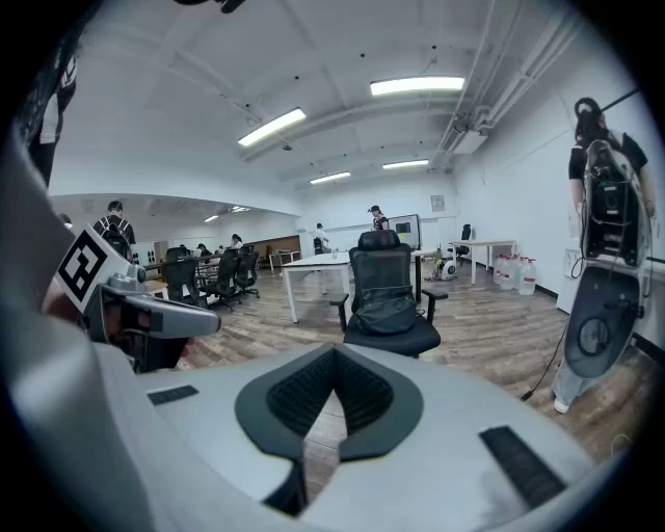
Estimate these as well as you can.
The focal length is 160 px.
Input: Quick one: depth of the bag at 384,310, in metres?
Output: It's roughly 0.831 m from the lens.
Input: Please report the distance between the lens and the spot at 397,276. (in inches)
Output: Roughly 46.9 in from the viewpoint.
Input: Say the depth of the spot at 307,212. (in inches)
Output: It's 242.2 in away.
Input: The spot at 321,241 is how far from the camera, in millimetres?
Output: Around 4983 mm.
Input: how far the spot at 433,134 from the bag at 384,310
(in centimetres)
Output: About 465.3 cm.
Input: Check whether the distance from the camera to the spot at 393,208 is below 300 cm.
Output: No.
